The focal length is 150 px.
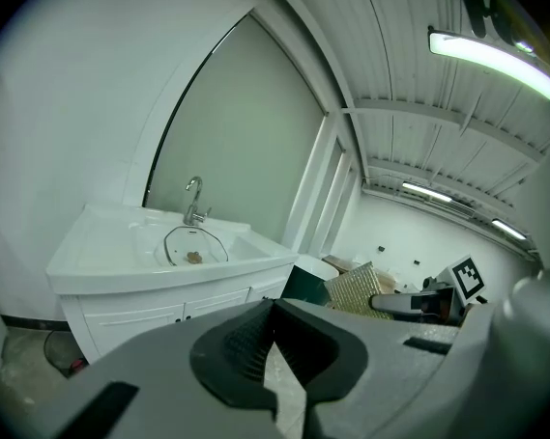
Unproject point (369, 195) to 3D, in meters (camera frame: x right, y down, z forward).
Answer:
(2.970, -0.785, 4.153)

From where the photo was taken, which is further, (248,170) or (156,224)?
(248,170)

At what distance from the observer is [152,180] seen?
683 mm

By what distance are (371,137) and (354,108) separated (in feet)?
3.19

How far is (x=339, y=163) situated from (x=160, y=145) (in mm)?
2940

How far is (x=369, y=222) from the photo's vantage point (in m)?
4.04

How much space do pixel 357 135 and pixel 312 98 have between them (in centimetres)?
113.3

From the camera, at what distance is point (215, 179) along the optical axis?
1.01 metres

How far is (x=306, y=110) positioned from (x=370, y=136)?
1617 millimetres

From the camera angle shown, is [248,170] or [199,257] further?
[248,170]

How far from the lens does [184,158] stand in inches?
31.28

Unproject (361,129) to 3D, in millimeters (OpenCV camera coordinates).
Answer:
(1588, -1659, 2250)

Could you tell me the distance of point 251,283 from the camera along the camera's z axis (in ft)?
2.03

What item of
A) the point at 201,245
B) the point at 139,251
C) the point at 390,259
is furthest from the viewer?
the point at 390,259

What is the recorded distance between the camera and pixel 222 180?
1057 mm

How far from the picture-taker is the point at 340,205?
336.8cm

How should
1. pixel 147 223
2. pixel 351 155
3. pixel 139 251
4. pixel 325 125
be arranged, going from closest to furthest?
pixel 139 251 < pixel 147 223 < pixel 325 125 < pixel 351 155

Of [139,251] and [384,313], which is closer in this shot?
[384,313]

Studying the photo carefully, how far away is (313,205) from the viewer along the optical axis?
1.97 meters

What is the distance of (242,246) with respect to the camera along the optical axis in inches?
35.30

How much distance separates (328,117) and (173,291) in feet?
8.33

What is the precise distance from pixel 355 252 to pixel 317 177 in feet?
10.93

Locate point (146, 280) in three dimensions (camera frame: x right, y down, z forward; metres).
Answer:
(-0.308, 0.143, 0.263)
